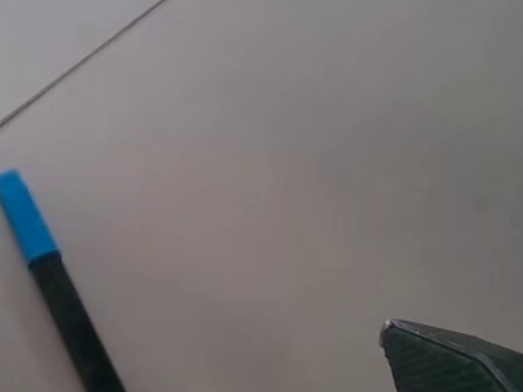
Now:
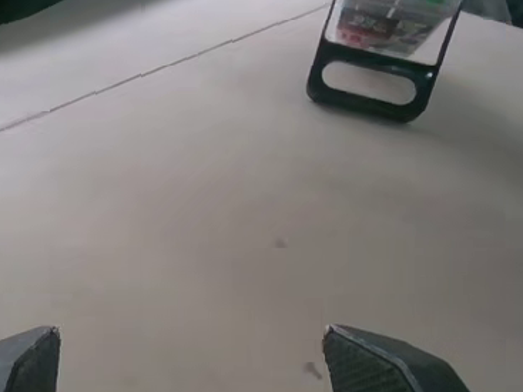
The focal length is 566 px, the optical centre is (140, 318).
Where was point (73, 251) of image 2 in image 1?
[286, 304]
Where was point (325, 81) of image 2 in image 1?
out of view
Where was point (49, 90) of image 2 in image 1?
out of view
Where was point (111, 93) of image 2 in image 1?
out of view
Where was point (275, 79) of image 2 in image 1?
out of view
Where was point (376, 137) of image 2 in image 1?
out of view
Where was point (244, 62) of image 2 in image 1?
out of view
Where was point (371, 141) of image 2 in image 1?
out of view
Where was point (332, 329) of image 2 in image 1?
on the gripper
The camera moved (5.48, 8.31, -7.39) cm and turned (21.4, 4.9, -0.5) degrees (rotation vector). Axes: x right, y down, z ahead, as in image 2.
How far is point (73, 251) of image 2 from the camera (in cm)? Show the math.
Same point in image 1: (286, 304)
Lens distortion: small
Without the rotation = (286, 304) rotated by (-21.4, -4.9, 0.5) degrees = (242, 523)
Parallax in y = 523 − 251 = 272 px
Pixels from centre = 523 − 318 = 205 px
Depth = (focal length × move down − pixels from centre × move ahead) / parallax = (566 × 8.31 − 205 × (-7.39)) / 272 = (4703.46 − (-1514.95)) / 272 = 6218.41 / 272 = 22.9 cm
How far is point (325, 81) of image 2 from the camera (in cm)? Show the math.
Same point in image 1: out of view, so can't triangulate
Estimated depth ≈ 37.9 cm
